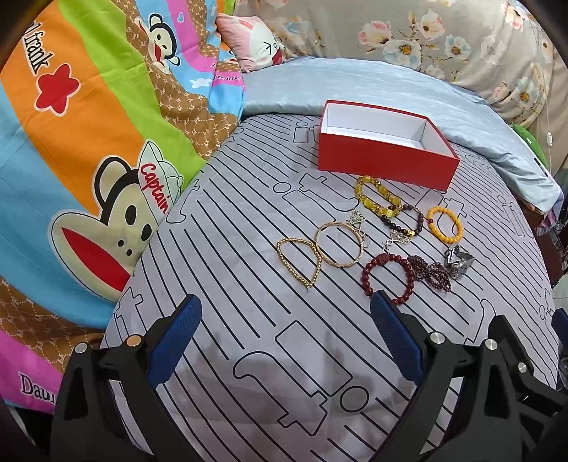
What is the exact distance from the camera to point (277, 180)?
32.2 centimetres

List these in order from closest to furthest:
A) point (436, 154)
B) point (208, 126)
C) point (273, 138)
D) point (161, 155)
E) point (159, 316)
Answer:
point (159, 316), point (436, 154), point (161, 155), point (273, 138), point (208, 126)

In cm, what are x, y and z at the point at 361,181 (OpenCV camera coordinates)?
(11.3, -7.2, 30.0)

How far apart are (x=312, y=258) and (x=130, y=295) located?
0.737 feet

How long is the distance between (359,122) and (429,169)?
0.674 ft

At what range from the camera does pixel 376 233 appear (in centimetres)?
25.1

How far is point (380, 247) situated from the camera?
0.782ft

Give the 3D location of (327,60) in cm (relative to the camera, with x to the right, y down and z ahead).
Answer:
(22.5, -87.5, 86.0)

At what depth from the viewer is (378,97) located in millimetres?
497

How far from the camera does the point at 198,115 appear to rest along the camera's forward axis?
43.4 centimetres

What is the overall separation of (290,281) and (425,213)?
21.3cm

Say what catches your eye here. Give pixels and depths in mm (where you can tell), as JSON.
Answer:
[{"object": "gold bead chain", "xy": [298, 261]}, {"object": "dark red bead bracelet", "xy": [386, 279]}, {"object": "cartoon-monkey quilt", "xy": [88, 160]}, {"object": "empty red box", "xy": [384, 156], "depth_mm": 280}, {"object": "gold bangle", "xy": [338, 245]}]

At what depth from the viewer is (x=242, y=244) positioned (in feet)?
0.829

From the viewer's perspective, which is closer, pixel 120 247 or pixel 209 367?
pixel 209 367

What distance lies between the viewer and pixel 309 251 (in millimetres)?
242

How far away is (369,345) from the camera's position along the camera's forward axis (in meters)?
0.170

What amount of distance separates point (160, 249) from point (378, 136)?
454 mm

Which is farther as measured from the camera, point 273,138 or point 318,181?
point 273,138
